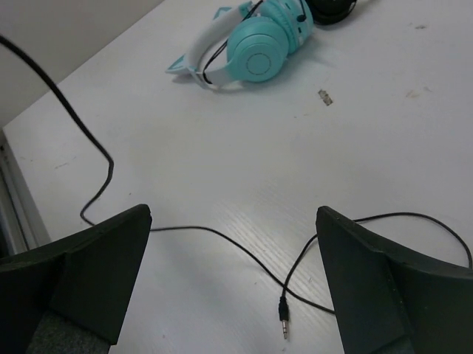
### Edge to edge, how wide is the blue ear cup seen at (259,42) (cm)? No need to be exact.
8 cm, roughly.

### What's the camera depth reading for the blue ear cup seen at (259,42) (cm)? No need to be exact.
Roughly 37 cm.

